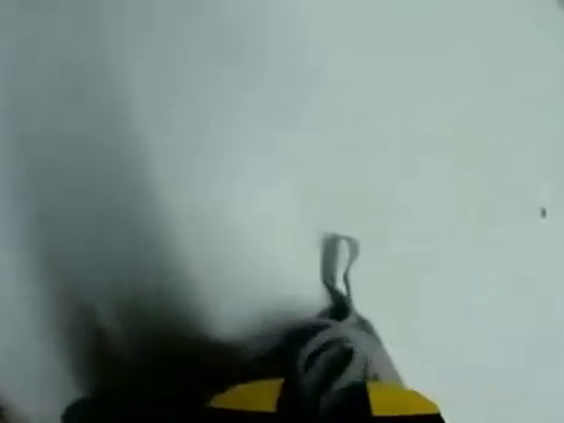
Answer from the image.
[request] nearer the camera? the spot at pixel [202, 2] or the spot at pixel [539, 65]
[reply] the spot at pixel [202, 2]
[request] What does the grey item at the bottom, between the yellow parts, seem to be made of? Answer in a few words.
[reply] Soft fabric or webbing
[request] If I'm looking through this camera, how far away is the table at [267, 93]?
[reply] 17.6 cm
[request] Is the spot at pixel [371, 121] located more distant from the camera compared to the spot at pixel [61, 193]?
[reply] yep
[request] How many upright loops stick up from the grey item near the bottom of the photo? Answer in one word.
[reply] One
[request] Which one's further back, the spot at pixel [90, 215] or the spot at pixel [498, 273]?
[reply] the spot at pixel [498, 273]
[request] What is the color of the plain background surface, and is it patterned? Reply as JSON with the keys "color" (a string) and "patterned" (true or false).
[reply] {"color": "white", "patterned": false}
